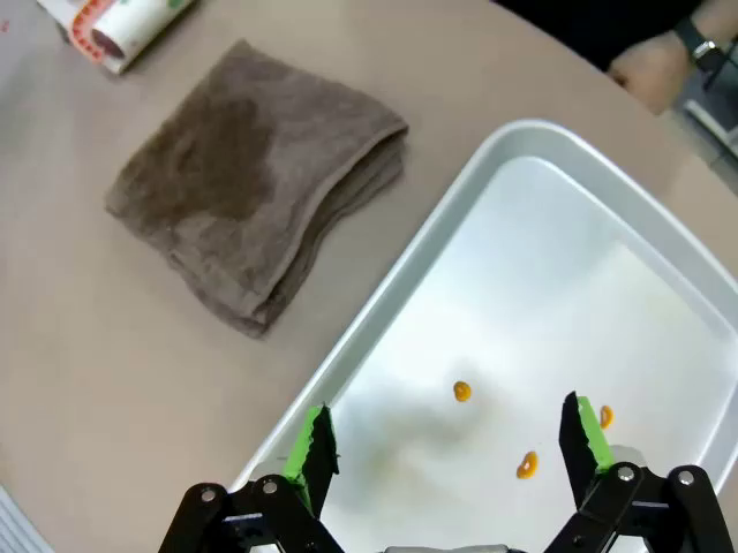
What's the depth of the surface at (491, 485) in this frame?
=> Approx. 9.1 inches.
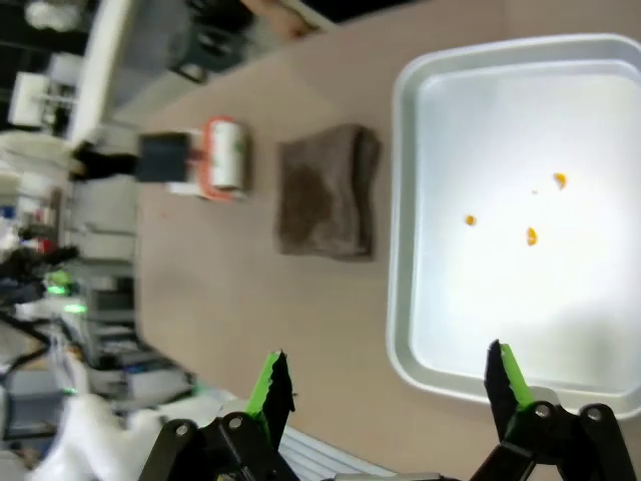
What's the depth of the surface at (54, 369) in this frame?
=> Approx. 92.3 inches.
